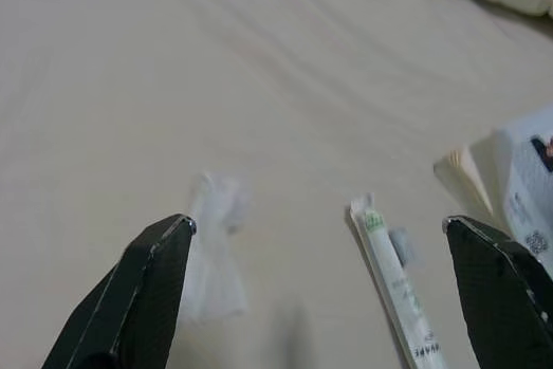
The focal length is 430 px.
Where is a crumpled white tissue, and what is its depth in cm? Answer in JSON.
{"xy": [213, 258], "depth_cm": 29.6}
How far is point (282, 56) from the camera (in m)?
0.41
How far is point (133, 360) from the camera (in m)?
0.07
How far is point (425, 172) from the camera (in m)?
0.35
